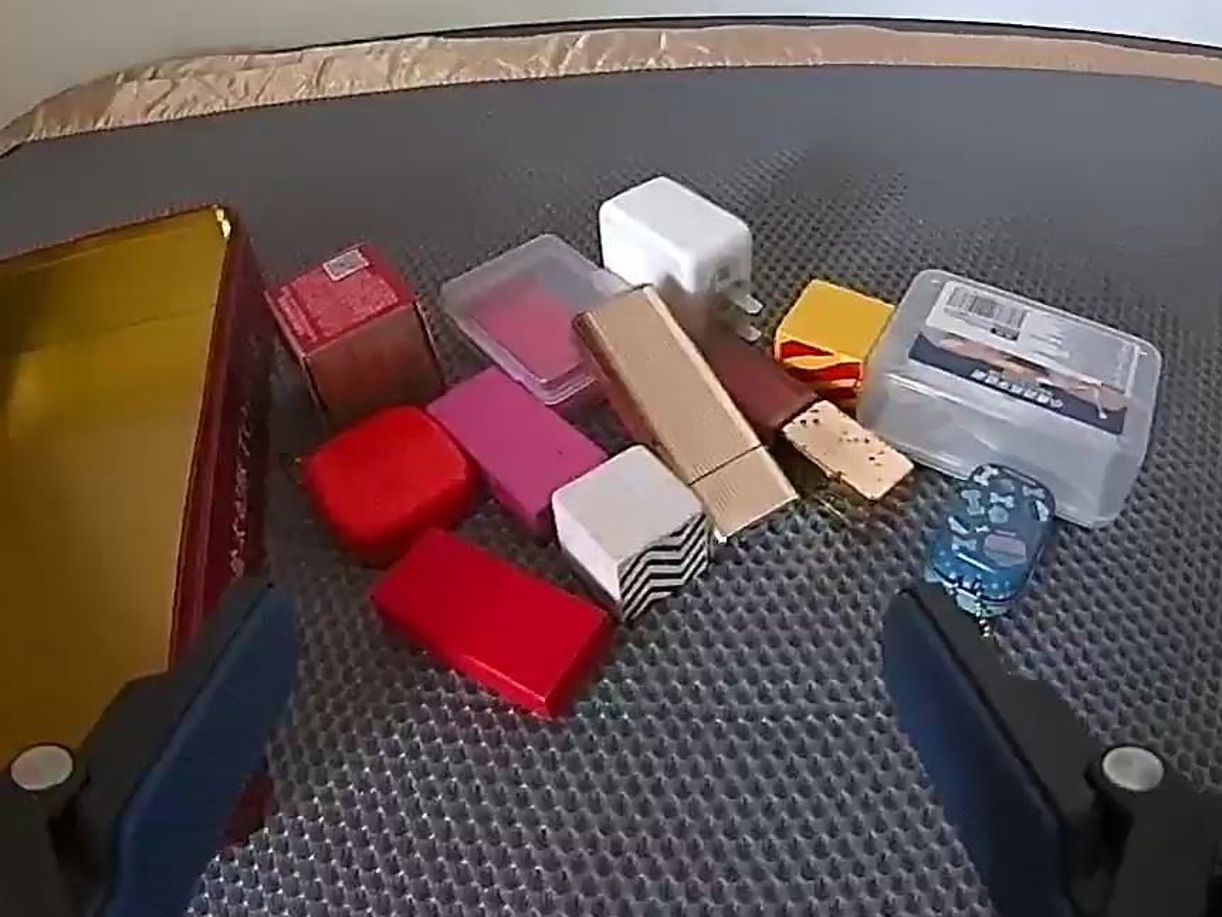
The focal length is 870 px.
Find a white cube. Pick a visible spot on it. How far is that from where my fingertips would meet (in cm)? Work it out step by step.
Where the fingertips would meet: pixel (582, 568), depth: about 13.1 cm
White cube: pixel (637, 531), depth: about 21.2 cm
Ahead = object depth - fingertip depth = 21.2 - 13.1 = 8.1 cm
Right of the fingertips: about 1.4 cm
Down from the fingertips: about 1.2 cm
Total distance = sqrt(ahead^2 + right^2 + down^2) = sqrt(8.1^2 + 1.4^2 + 1.2^2) = 8.3 cm
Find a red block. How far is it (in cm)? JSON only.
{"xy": [496, 621], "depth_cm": 21.5}
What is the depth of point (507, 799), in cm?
18.8
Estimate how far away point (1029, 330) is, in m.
0.243
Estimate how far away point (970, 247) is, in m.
0.328
